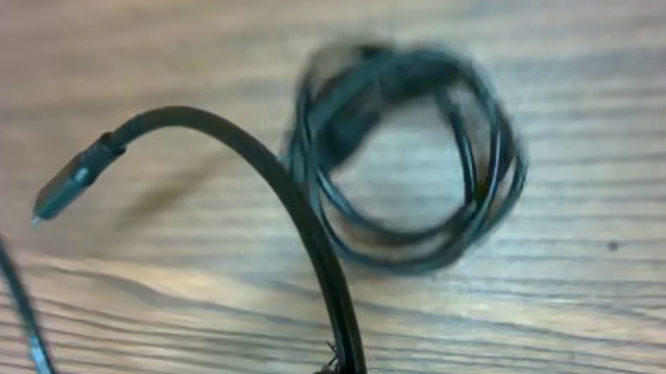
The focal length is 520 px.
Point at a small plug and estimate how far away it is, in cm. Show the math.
Position in the image: (74, 178)
Opposite edges: (32, 219), (109, 144)
Span in the image = √((109 - 32)² + (219 - 144)²) = 107 px
Actual span ≈ 4.6 cm
Distance = focal length × actual span / span in the image = 520 × 4.6 / 107 = 22.4 cm
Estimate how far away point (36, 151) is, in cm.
21.7
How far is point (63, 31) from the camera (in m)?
0.221
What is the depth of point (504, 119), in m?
0.207
